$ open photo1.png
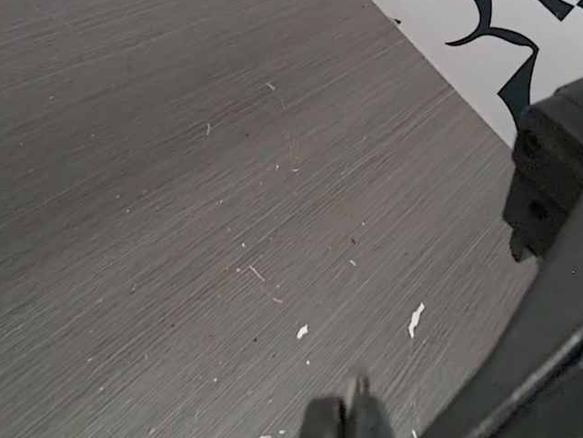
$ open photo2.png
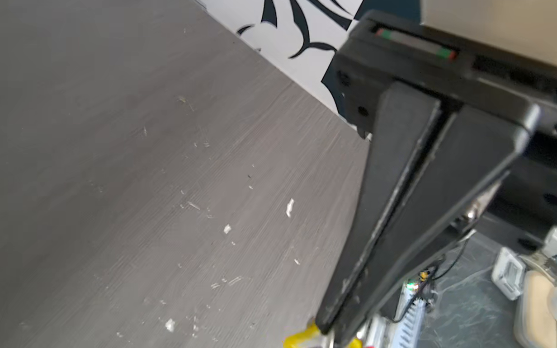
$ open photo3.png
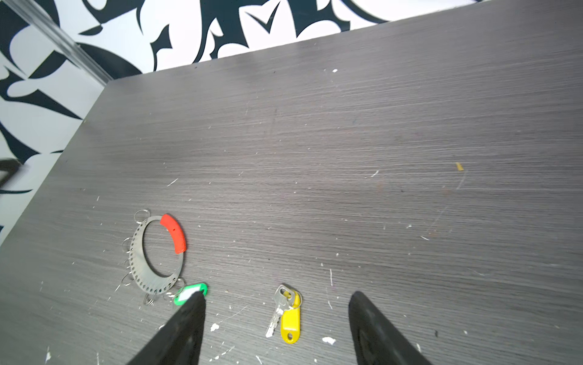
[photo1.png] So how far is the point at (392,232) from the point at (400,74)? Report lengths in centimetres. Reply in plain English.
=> Straight-line distance, the point at (392,232) to the point at (400,74): 21.9 cm.
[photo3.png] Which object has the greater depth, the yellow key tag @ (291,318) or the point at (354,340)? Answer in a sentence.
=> Of the yellow key tag @ (291,318) and the point at (354,340), the one with the larger depth is the yellow key tag @ (291,318).
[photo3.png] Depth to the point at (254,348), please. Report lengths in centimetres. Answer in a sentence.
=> Judging by eye, the point at (254,348) is 22.8 cm from the camera.
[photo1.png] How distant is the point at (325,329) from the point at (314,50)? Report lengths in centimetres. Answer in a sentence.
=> From the point at (314,50) to the point at (325,329) it is 30.7 cm.
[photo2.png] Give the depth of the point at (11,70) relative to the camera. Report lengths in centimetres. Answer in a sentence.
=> Relative to the camera, the point at (11,70) sits at a depth of 48.9 cm.
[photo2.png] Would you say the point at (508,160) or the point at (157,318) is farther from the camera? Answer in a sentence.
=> Of the point at (508,160) and the point at (157,318), the more remote from the camera is the point at (157,318).
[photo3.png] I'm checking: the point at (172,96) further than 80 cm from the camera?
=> no
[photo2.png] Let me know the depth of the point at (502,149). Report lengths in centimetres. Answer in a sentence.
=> Judging by eye, the point at (502,149) is 7.8 cm from the camera.
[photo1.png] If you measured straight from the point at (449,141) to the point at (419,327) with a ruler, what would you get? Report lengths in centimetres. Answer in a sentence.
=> The vector from the point at (449,141) to the point at (419,327) has a length of 23.4 cm.
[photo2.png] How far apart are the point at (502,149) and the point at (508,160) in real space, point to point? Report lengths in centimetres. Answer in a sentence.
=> The distance separating the point at (502,149) and the point at (508,160) is roughly 0.3 cm.
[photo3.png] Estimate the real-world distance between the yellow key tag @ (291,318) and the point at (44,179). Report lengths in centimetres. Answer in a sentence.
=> The direct distance between the yellow key tag @ (291,318) and the point at (44,179) works out to 77.1 cm.
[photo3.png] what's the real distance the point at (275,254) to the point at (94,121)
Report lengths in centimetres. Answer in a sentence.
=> The point at (275,254) and the point at (94,121) sit about 65.8 cm from each other.
